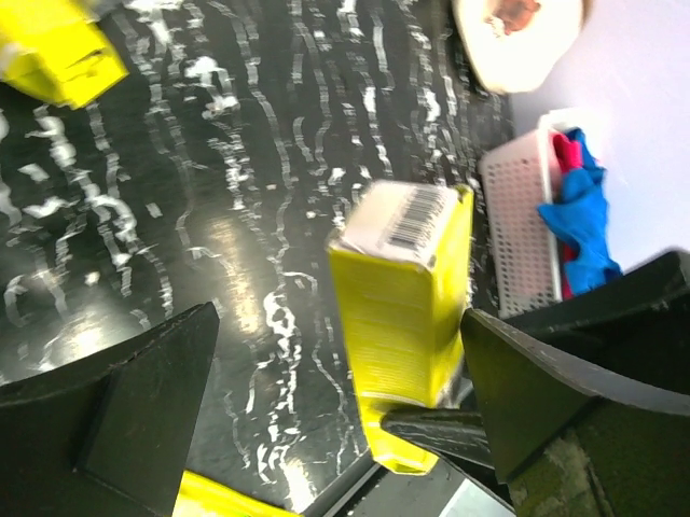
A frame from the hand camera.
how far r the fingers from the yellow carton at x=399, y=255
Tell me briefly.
Around 4.3 centimetres to the yellow carton at x=399, y=255.
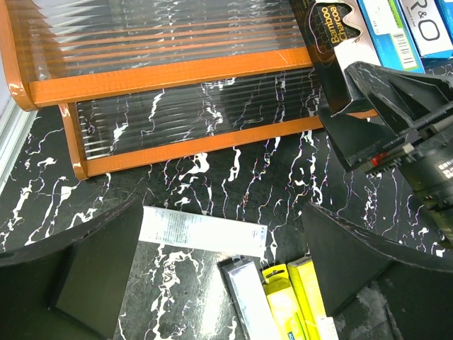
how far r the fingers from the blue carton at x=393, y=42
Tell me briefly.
Around 26.1 centimetres to the blue carton at x=393, y=42.
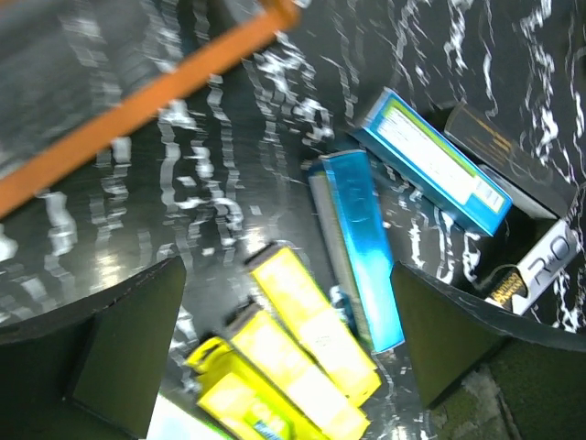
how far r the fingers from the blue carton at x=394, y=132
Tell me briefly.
Around 23.8 centimetres to the blue carton at x=394, y=132.
